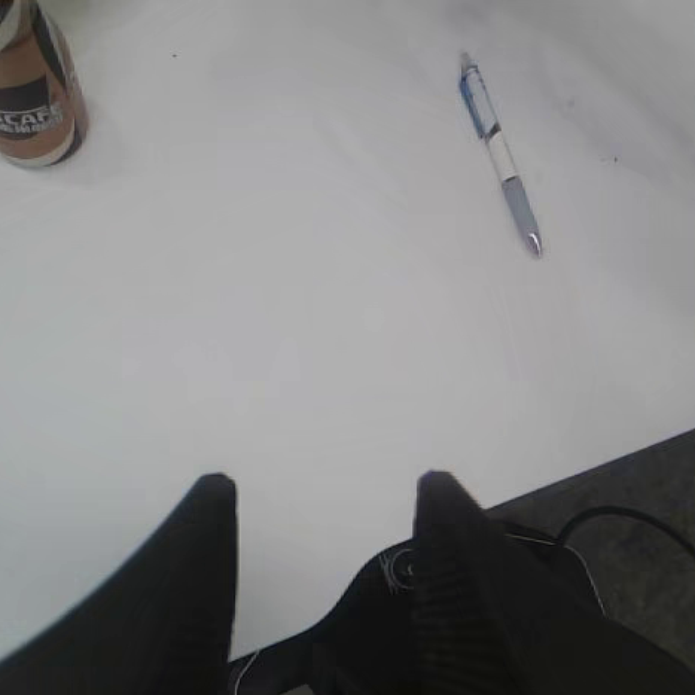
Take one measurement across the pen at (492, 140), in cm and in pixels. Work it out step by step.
True size ≈ 14.6 cm
Edge pixels: (461, 58), (537, 256)
Apparent size = √((537 - 461)² + (256 - 58)²) = 212 px
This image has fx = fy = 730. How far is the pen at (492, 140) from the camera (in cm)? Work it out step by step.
Depth = focal length · true size / apparent size = 730 · 14.6 / 212 = 50.3 cm
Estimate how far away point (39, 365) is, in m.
0.406
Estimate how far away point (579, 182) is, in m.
0.487
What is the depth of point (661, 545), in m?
1.297
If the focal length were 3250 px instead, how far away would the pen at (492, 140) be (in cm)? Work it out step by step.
Depth = focal length · true size / apparent size = 3250 · 14.6 / 212 = 223.8 cm
